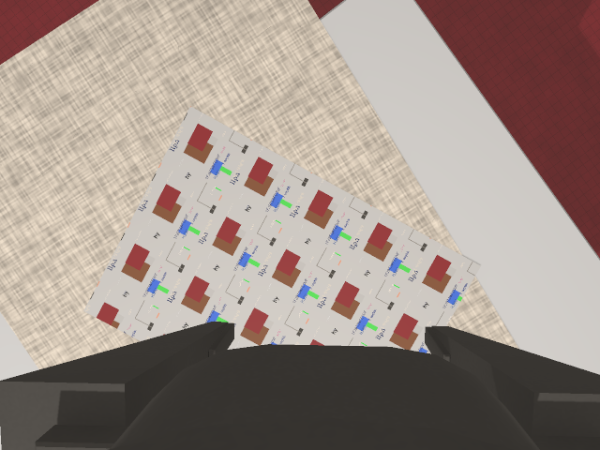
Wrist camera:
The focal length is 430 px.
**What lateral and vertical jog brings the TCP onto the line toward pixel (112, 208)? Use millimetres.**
197 millimetres to the left and 31 millimetres up

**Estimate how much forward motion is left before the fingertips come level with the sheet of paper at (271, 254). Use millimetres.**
238 millimetres

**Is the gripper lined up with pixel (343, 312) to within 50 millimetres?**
no

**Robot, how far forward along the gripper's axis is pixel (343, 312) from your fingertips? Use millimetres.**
238 millimetres

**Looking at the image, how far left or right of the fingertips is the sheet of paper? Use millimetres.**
54 millimetres to the left

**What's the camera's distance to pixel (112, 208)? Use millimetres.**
385 millimetres

